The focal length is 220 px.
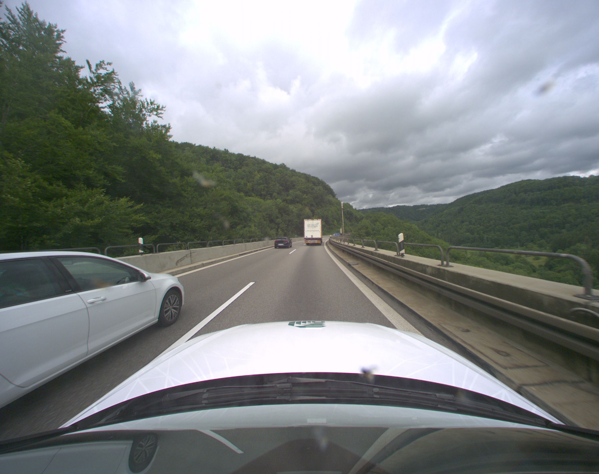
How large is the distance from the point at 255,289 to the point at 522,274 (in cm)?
565

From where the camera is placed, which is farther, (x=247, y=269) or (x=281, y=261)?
(x=281, y=261)

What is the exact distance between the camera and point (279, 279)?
7937mm

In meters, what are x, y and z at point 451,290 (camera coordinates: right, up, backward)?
(2.55, -0.92, -3.86)

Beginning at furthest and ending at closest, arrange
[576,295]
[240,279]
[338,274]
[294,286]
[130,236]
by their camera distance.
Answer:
[130,236] → [338,274] → [240,279] → [294,286] → [576,295]

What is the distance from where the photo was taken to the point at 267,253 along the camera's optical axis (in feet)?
62.8

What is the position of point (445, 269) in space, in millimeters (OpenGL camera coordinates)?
(2661, -627, -4196)

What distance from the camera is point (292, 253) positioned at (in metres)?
19.5

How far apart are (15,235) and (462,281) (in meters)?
15.2

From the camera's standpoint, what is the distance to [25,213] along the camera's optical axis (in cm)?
813

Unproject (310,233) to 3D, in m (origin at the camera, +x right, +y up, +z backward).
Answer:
(1.03, 0.31, -32.42)

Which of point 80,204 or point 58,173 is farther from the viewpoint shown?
point 58,173

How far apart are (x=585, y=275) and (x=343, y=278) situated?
5.93 meters

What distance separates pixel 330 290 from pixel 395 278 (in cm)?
210

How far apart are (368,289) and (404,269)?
1.18 meters

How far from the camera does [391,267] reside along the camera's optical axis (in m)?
6.60

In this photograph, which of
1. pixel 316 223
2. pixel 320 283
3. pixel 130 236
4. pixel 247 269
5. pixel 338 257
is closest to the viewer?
pixel 320 283

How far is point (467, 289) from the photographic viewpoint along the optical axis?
333cm

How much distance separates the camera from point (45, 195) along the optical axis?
9.23m

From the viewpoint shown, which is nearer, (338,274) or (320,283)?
(320,283)

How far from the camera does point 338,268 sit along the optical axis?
408 inches

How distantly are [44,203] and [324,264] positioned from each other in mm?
11469

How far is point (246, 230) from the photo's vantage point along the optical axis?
1143 inches
